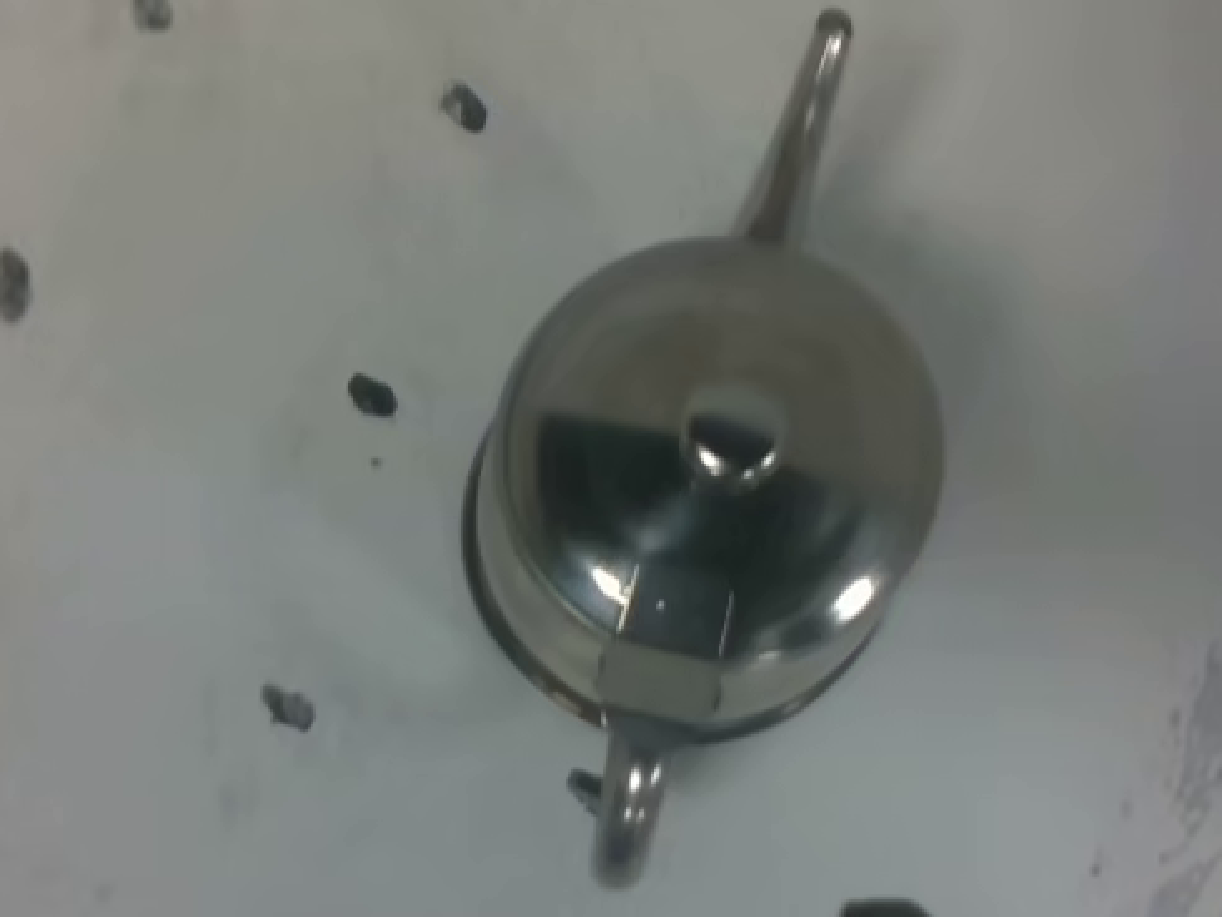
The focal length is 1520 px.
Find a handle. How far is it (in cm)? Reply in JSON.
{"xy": [632, 782], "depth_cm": 26.1}
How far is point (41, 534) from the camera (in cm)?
34.2
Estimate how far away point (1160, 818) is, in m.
0.331
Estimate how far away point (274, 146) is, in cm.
35.2
